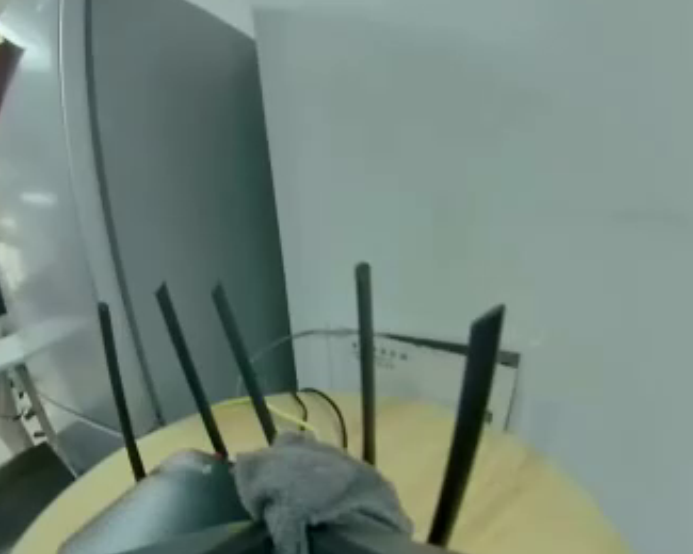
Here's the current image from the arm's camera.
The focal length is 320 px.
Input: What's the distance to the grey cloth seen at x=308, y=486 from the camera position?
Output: I'd estimate 9 centimeters.
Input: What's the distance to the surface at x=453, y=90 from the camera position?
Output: I'd estimate 41 centimeters.
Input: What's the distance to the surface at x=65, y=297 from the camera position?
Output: I'd estimate 40 centimeters.
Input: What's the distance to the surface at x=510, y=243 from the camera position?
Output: I'd estimate 41 centimeters.
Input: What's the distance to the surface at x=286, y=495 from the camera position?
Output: I'd estimate 8 centimeters.
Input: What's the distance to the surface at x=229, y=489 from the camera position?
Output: I'd estimate 23 centimeters.
